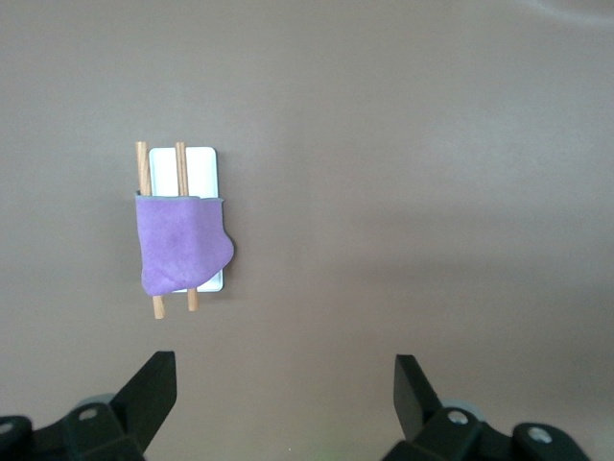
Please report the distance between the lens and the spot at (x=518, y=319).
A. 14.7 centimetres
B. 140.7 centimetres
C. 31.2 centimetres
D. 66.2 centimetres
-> D. 66.2 centimetres
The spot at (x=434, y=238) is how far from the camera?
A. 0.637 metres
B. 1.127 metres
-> A. 0.637 metres
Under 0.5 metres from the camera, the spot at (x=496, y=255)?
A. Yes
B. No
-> B. No
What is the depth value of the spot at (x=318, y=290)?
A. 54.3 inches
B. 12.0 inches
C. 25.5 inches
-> C. 25.5 inches
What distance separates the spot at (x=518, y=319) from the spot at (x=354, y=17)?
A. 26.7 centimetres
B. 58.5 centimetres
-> B. 58.5 centimetres
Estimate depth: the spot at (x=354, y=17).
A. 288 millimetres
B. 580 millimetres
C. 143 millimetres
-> B. 580 millimetres
